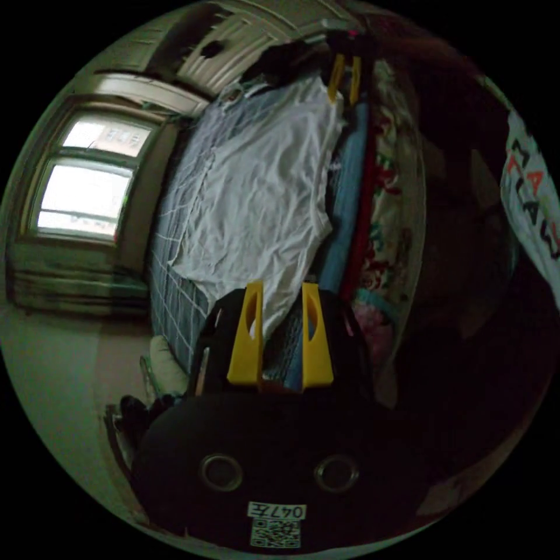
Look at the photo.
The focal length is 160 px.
From the lens, the point at (x=166, y=262) is about 107.3 centimetres away.
Between the point at (x=258, y=232) and the point at (x=156, y=308), the greater distance from the camera belongs to the point at (x=156, y=308).
Relative to the camera, the point at (x=365, y=247) sits at a depth of 25.3 centimetres.
The straight-line distance between the point at (x=284, y=163) and the point at (x=156, y=308) is 160.4 centimetres.
Between the point at (x=168, y=278) and the point at (x=311, y=158), the more distant from the lens is the point at (x=168, y=278).
